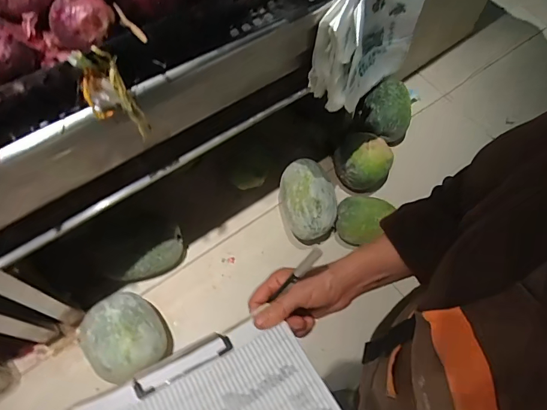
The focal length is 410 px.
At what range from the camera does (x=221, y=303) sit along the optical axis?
4.846 ft

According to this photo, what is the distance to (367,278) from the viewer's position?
0.450m

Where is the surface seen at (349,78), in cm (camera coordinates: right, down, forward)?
(19.4, -31.7, 101.6)

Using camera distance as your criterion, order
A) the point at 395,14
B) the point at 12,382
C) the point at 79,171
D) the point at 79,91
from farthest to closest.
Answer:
the point at 12,382, the point at 395,14, the point at 79,171, the point at 79,91

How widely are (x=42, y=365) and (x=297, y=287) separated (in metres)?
1.289

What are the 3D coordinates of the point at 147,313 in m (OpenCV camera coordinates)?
(-0.378, 0.334, 1.264)

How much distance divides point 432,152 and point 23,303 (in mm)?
1874

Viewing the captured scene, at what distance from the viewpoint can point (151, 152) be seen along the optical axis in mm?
1002

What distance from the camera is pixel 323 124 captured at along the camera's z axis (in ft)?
5.939

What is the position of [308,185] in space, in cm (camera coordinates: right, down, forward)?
(12.7, -6.6, 143.5)

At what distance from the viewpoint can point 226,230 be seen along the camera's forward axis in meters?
1.608

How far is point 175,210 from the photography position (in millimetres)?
1545

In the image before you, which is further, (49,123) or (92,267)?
(92,267)

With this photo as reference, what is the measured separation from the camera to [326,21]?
0.914m

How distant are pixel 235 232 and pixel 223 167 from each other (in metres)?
0.255

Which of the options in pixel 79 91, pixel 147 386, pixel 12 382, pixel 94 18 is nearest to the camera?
pixel 147 386

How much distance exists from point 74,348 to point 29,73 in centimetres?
105.4

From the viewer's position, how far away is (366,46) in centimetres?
107.8

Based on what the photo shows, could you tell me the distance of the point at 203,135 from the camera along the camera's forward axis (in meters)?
1.077

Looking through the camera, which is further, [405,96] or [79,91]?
[405,96]

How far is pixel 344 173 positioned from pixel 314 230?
295mm

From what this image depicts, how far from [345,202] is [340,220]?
72mm
